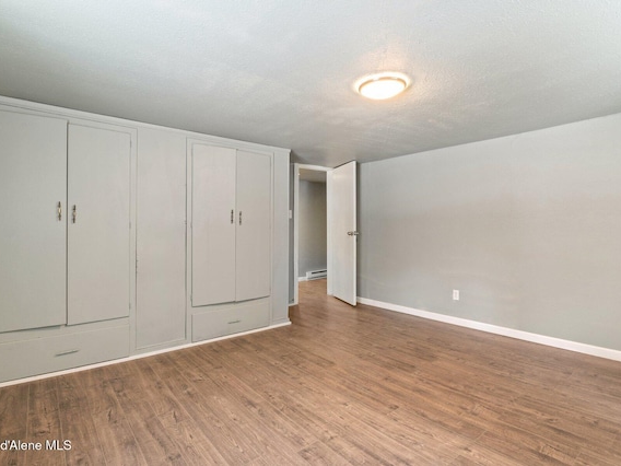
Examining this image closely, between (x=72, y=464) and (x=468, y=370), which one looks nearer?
(x=72, y=464)

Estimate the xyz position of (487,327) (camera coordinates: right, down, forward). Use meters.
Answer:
(2.11, 1.13, 3.70)

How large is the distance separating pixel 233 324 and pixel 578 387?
3.19 m

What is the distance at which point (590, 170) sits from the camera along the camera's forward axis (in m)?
3.00

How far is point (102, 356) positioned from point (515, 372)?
363 centimetres

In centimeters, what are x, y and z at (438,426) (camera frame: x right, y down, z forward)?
(79, 119, 191)

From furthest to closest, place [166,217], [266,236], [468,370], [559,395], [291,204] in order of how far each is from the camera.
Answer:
[291,204]
[266,236]
[166,217]
[468,370]
[559,395]

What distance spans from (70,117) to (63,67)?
884 millimetres

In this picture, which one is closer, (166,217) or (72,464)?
(72,464)

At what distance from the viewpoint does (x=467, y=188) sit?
3904mm

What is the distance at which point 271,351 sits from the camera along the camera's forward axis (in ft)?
10.2

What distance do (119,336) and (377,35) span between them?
3.18 meters

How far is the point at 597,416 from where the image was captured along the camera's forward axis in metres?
2.01

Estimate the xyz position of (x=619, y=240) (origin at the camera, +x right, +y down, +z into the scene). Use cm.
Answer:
(284, 7, 286)

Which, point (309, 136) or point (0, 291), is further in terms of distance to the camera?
point (309, 136)

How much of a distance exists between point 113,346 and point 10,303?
33.1 inches

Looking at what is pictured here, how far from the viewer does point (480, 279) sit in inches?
148

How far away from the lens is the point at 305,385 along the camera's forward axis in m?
2.42

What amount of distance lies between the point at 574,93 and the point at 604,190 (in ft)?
3.76

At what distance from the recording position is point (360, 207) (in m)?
5.25

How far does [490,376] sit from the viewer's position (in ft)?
8.41

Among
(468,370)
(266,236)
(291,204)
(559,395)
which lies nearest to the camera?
(559,395)

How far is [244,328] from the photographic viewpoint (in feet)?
12.1
